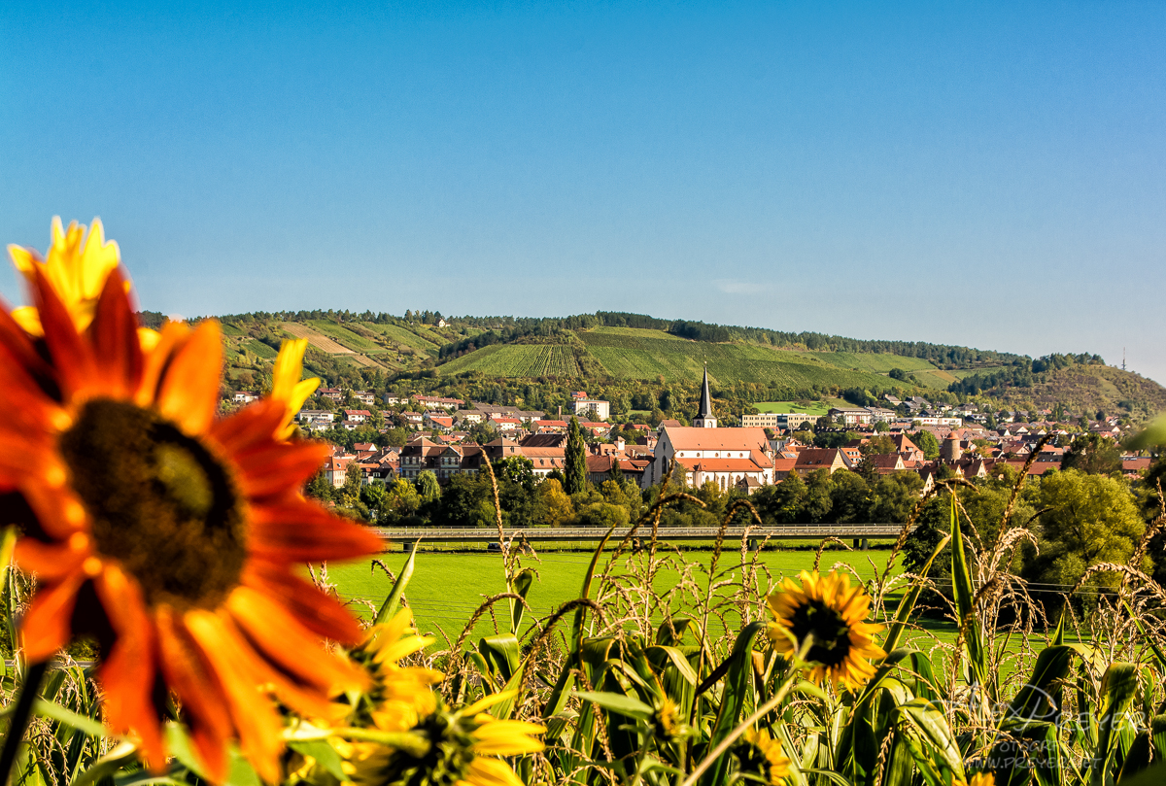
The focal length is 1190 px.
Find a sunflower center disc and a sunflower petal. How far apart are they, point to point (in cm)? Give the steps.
Sunflower center disc: pixel (156, 504), depth ~ 31.4 cm
Sunflower petal: pixel (130, 664), depth ~ 31.3 cm
Gap across the image ~ 4.3 cm
Depth gap = 31.4 - 31.3 = 0.1 cm
Distance = sqrt(gap across the image**2 + depth gap**2) = sqrt(4.3**2 + 0.1**2) = 4.3 cm
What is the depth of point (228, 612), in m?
0.314
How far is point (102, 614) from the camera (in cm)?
31.3
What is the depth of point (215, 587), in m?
0.314
